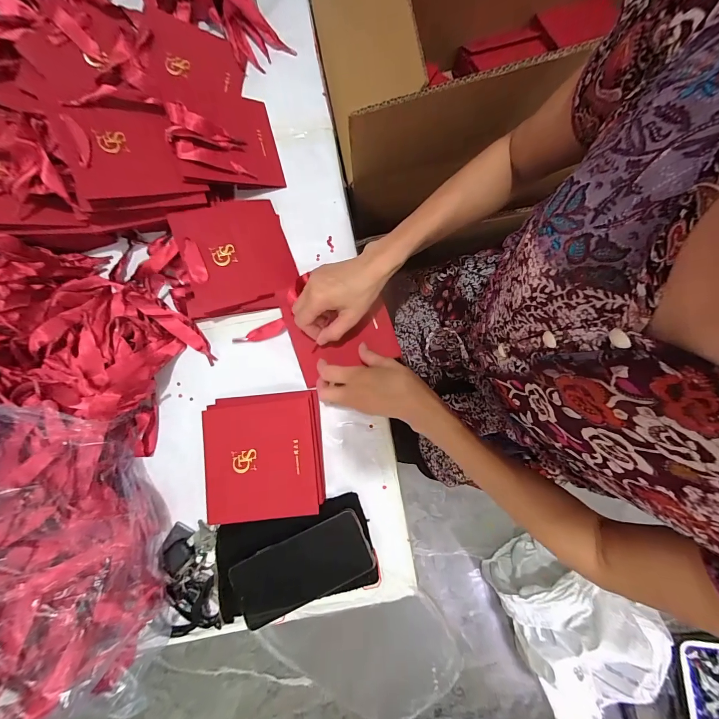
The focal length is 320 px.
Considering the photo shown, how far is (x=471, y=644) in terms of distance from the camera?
114.3cm

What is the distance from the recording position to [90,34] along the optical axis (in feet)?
1.438

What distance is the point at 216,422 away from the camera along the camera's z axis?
0.408 m

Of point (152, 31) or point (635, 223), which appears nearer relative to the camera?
point (635, 223)

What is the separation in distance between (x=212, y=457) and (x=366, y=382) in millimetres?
221

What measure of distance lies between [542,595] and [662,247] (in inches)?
46.62

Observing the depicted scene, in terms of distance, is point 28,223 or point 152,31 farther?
point 152,31

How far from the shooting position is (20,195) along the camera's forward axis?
0.375 meters

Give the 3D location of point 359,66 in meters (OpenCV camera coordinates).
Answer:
(0.000, -0.539, 0.587)

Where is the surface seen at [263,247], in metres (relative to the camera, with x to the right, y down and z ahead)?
(-0.136, -0.158, 0.451)

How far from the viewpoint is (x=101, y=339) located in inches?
15.45

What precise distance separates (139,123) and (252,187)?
14.6 cm

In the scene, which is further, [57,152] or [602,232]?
[57,152]

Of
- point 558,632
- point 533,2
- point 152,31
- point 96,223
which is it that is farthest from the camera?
point 558,632

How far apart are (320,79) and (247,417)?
1.707ft

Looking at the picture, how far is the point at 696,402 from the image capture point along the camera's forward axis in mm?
160

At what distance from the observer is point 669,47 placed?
17.9 centimetres

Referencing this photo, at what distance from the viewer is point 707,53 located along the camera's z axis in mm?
151

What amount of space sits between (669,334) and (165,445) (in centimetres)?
51.9

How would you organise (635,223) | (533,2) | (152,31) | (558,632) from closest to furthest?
(635,223) < (152,31) < (533,2) < (558,632)

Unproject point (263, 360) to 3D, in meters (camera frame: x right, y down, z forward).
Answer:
(-0.135, 0.001, 0.450)

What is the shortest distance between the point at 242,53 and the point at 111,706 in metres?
0.872

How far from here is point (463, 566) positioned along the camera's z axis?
3.925ft
